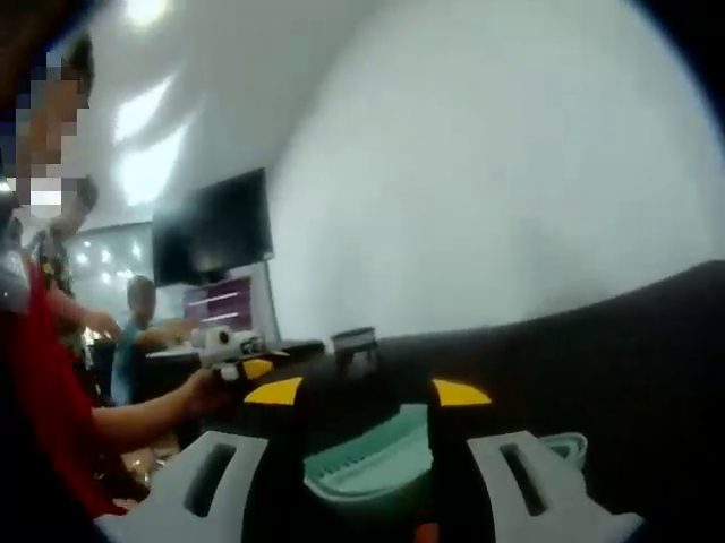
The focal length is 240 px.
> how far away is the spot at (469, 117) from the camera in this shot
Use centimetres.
About 56.0 cm.
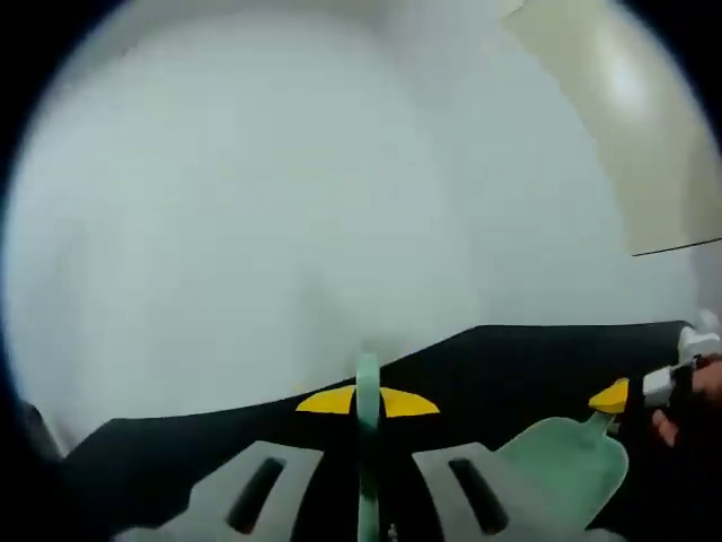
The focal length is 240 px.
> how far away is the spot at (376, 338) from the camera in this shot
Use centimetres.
About 59.7 cm.
